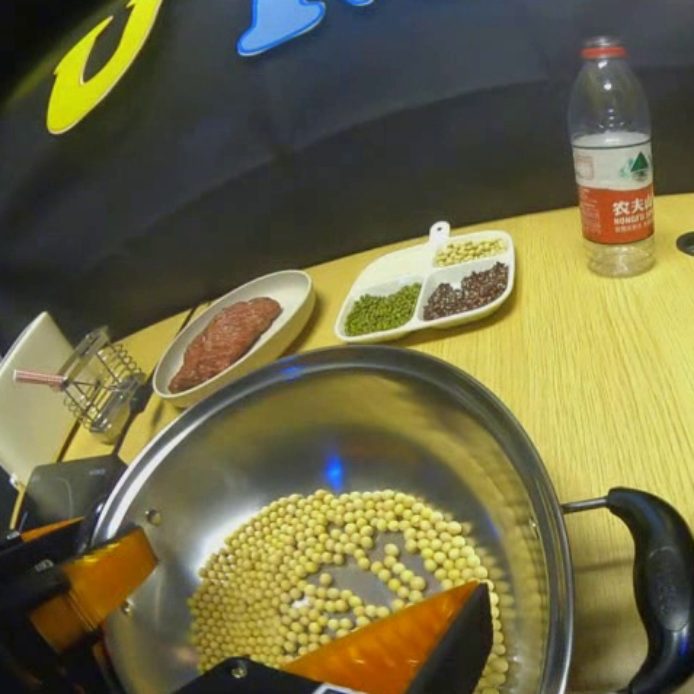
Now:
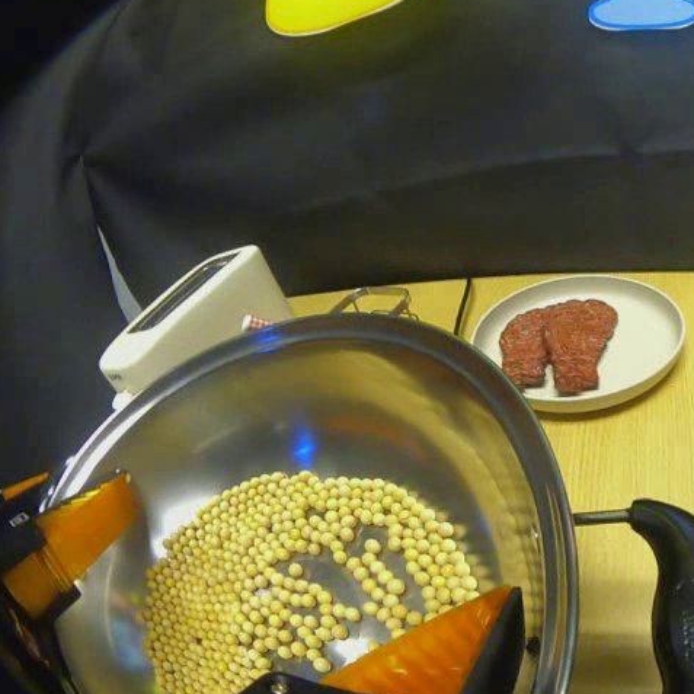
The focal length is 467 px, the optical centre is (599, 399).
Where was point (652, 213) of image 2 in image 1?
[318, 202]
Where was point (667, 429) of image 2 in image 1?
hidden
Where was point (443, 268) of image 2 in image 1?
[192, 296]
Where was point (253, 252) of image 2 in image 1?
[43, 318]
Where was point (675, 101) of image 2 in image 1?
[310, 94]
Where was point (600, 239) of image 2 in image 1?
[286, 239]
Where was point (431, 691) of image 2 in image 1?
on the gripper
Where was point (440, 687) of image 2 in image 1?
on the gripper
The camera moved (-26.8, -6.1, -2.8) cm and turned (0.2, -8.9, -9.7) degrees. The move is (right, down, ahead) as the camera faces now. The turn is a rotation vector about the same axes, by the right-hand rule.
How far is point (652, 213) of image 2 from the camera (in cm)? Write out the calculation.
Match in image 1: (318, 202)
Lens distortion: too large to triangulate
Depth by eye ≈ 49.4 cm
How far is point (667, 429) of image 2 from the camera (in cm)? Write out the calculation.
Match in image 1: hidden, so can't triangulate
Depth by eye ≈ 37.3 cm
